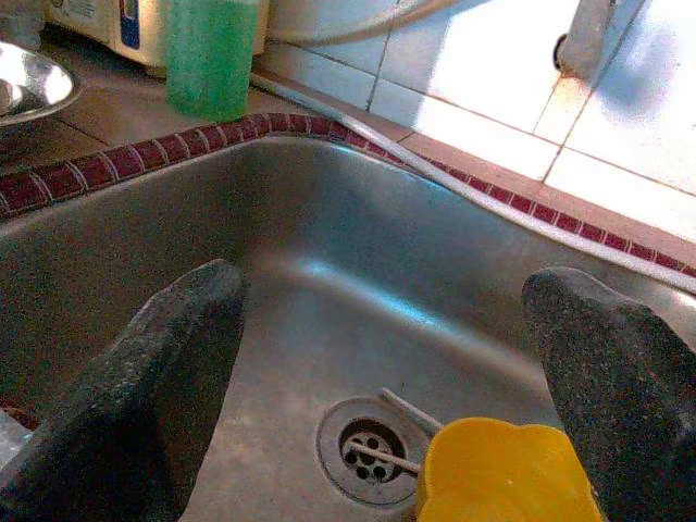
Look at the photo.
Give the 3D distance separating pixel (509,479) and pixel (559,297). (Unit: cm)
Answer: 23.5
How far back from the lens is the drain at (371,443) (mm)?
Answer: 323
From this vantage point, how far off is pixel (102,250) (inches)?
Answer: 9.9
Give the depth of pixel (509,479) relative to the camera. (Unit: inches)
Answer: 10.7
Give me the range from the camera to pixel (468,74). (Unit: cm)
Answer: 40.5
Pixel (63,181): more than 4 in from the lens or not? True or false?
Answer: true
